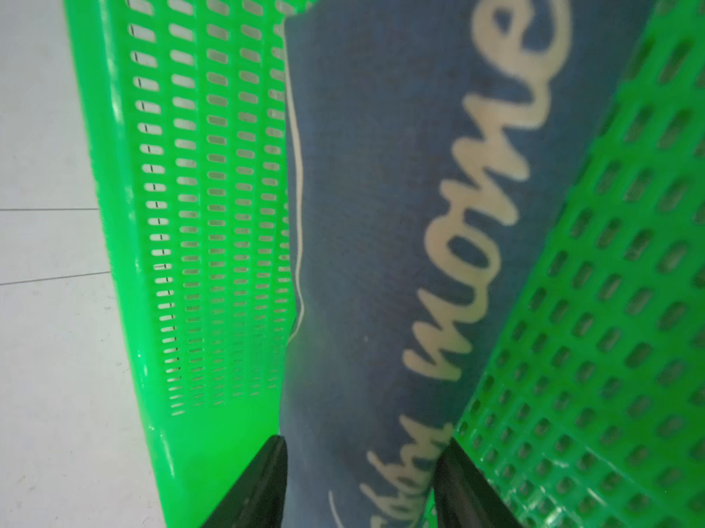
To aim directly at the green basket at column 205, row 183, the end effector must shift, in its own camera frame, up.
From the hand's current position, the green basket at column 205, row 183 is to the left.
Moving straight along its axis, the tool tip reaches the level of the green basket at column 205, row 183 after 2.7 inches.
